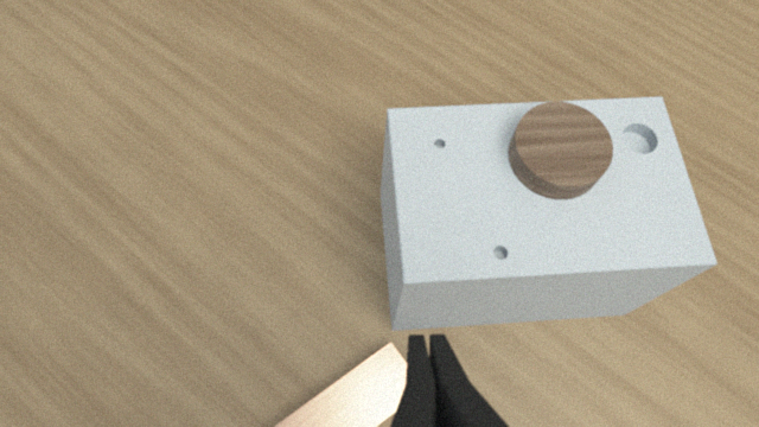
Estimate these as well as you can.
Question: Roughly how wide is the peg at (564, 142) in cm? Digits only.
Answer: 3

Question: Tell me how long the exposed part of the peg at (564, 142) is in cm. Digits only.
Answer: 1

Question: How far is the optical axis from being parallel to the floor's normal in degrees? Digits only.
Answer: 24

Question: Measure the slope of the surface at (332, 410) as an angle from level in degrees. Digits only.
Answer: 0

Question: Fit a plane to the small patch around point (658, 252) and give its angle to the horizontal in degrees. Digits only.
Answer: 0

